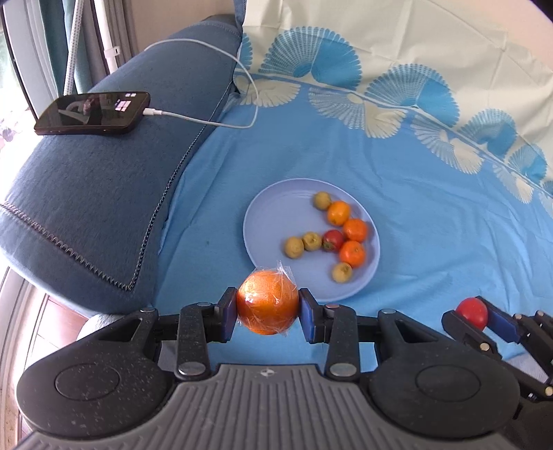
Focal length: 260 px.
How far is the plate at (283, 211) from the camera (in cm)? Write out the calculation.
Physical size ≈ 19.8 cm
Edge pixels: (251, 201), (375, 271)
Size in pixels = √((375 − 251)² + (271 − 201)²) = 142 px
Distance = focal length × physical size / size in pixels = 260 × 19.8 / 142 = 36.3 cm
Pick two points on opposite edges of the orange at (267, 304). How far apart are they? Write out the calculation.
Physical size ≈ 3.4 cm
Edge pixels: (263, 270), (271, 334)
Size in pixels = √((271 − 263)² + (334 − 270)²) = 64 px
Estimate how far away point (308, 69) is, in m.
0.553
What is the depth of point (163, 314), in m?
0.285
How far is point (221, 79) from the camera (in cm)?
45.5
